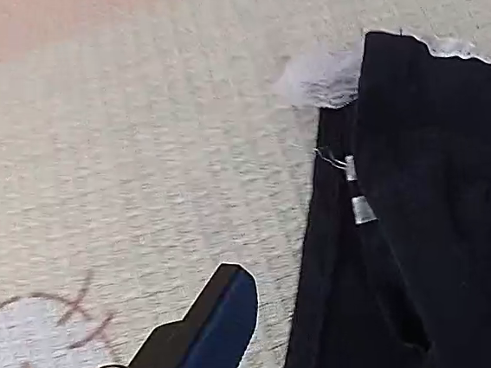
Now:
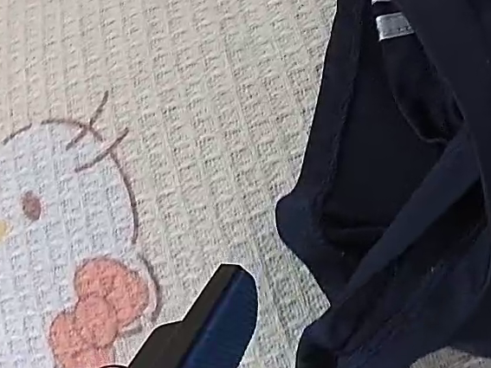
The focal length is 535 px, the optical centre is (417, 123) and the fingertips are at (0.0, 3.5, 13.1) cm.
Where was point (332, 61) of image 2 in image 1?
[310, 250]
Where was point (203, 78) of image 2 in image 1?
[183, 262]
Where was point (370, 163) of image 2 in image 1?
[344, 359]
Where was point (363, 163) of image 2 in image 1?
[338, 359]
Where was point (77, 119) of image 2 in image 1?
[63, 296]
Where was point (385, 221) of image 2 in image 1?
out of view
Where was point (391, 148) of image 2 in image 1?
[372, 347]
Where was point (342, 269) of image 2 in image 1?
out of view
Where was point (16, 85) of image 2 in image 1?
[1, 251]
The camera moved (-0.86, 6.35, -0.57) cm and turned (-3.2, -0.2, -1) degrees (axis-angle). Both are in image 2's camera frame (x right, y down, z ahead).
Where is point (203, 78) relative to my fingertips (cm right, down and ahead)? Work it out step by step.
In image 1: (183, 262)
Lens distortion: too large to triangulate
Estimated depth ≈ 21.1 cm
Right of the camera ≈ -8.9 cm
Down from the camera ≈ -1.9 cm
Offset = (right, down, depth) − fingertips = (-8.9, -1.9, 21.1) − (0.0, 3.5, 13.1) = (-8.9, -5.4, 8.0) cm
Between the fingers? no
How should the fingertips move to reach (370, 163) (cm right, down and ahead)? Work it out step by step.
In image 1: (344, 359)
Lens distortion: too large to triangulate
Estimated depth ≈ 19.2 cm
Right of the camera = (x − centre x) × depth ÷ focal length = (370 − 417) × 19.2 ÷ 535 = -1.7 cm
Down from the camera = (y − centre y) × depth ÷ focal length = (163 − 123) × 19.2 ÷ 535 = 1.4 cm
Offset = (right, down, depth) − fingertips = (-1.7, 1.4, 19.2) − (0.0, 3.5, 13.1) = (-1.7, -2.1, 6.1) cm
Between the fingers? no
